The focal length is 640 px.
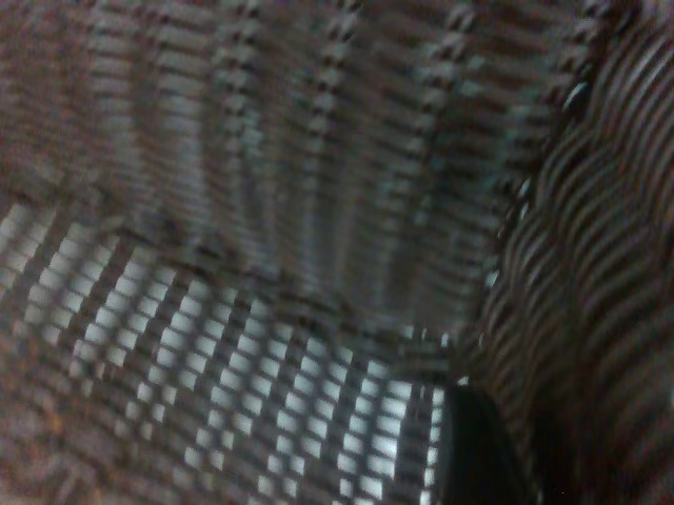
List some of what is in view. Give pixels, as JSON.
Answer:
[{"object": "dark weave", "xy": [590, 263]}]

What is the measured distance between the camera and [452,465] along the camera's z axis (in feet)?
0.308
